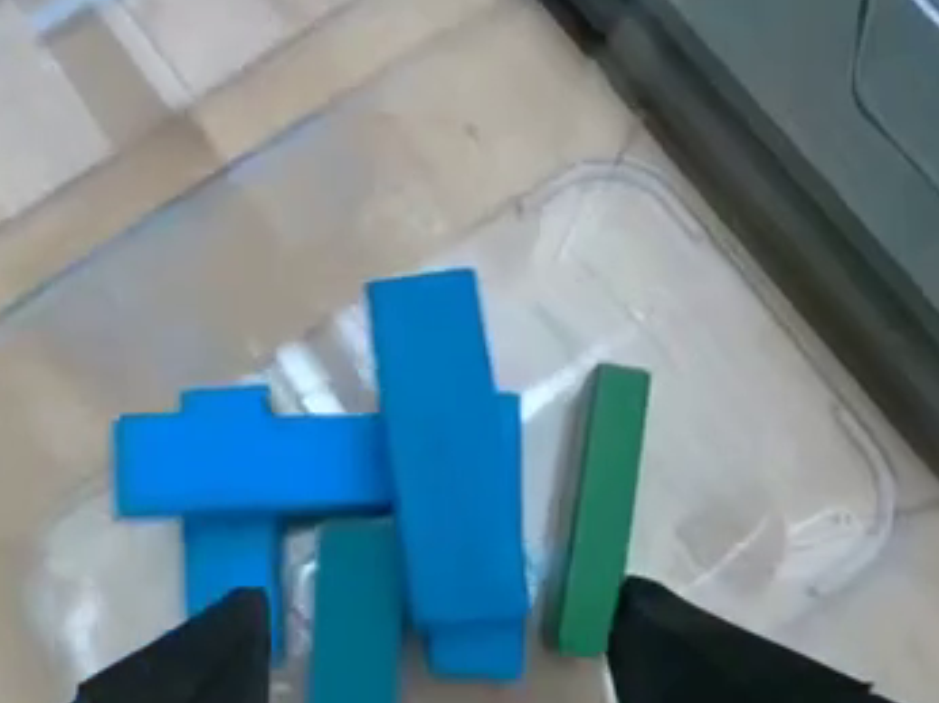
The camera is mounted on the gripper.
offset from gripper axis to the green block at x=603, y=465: 2 inches to the right, 1 inch down.
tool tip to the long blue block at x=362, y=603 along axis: 4 inches.
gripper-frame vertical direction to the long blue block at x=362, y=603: Down.
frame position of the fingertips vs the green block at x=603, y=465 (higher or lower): Lower.
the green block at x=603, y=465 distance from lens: 9 inches.
